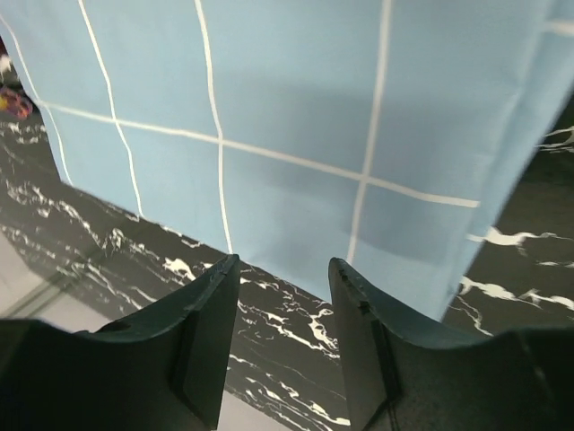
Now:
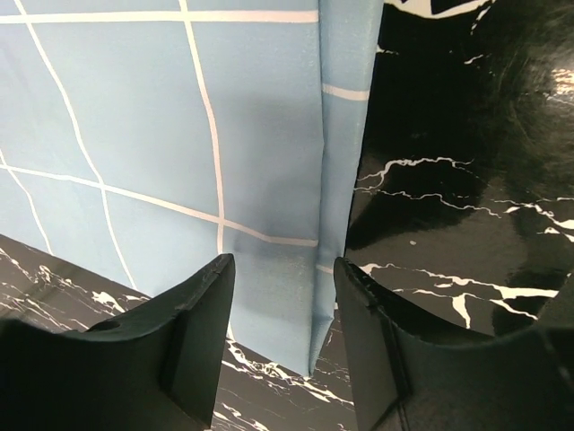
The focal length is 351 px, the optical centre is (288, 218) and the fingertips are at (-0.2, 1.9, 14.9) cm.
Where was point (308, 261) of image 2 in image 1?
[463, 223]
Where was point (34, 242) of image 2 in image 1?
[122, 202]
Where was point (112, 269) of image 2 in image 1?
[208, 231]
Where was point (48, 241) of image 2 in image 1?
[140, 199]
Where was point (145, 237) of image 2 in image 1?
[259, 197]
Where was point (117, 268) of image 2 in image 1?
[215, 229]
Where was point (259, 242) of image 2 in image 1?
[407, 200]
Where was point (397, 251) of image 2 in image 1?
[565, 219]
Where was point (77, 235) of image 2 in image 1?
[175, 193]
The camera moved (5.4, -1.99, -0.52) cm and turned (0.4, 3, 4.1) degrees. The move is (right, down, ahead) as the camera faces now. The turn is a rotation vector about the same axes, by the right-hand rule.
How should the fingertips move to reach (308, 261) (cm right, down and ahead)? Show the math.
Same point in image 1: (463, 223)
Lens distortion: small
Corrected for the turn = (463, 223) rotated by (-0.4, -3, -4.1) degrees = (441, 214)
Disparity in x = 441 - 308 = 133 px
Pixels from centre = 441 - 288 = 153 px
Depth = (focal length * move right - pixels from centre * move ahead) / disparity = (351 * 5.4 - 153 * (-0.52)) / 133 = (1895.4 - (-79.56)) / 133 = 1974.96 / 133 = 14.8 cm
Right of the camera = (x - centre x) * depth / focal length = (308 - 288) * 14.8 / 351 = 0.8 cm
Down from the camera = (y - centre y) * depth / focal length = (261 - 218) * 14.8 / 351 = 1.8 cm
Offset = (right, down, depth) - fingertips = (0.8, 1.8, 14.8) - (-0.2, 1.9, 14.9) = (1.0, -0.1, -0.1) cm
Between the fingers? yes
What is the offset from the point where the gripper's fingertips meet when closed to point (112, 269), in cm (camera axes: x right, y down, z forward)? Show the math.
Same point in image 1: (208, 231)
Lens distortion: small
Corrected for the turn = (208, 231) rotated by (-0.4, -3, -4.1) degrees = (190, 240)
Disparity in x = 190 - 112 = 78 px
Pixels from centre = 190 - 288 = -98 px
Depth = (focal length * move right - pixels from centre * move ahead) / disparity = (351 * 5.4 - (-98) * (-0.52)) / 78 = (1895.4 - 50.96) / 78 = 1844.44 / 78 = 23.6 cm
Right of the camera = (x - centre x) * depth / focal length = (112 - 288) * 23.6 / 351 = -11.8 cm
Down from the camera = (y - centre y) * depth / focal length = (269 - 218) * 23.6 / 351 = 3.4 cm
Offset = (right, down, depth) - fingertips = (-11.8, 3.4, 23.6) - (-0.2, 1.9, 14.9) = (-11.6, 1.5, 8.7) cm
Between the fingers? no
